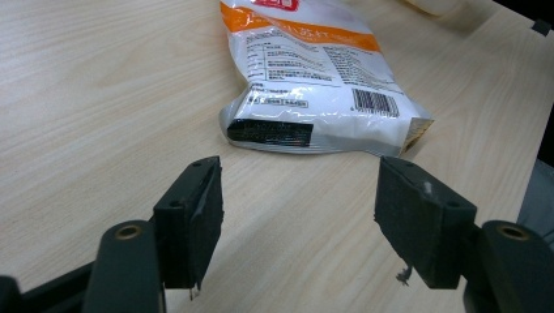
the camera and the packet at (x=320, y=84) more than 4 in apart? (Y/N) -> Y.
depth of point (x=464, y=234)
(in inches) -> Approx. 2.7 in.
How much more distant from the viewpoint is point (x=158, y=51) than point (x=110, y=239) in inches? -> Approx. 5.5 in.
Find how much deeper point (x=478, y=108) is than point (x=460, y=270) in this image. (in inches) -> Approx. 7.1 in.
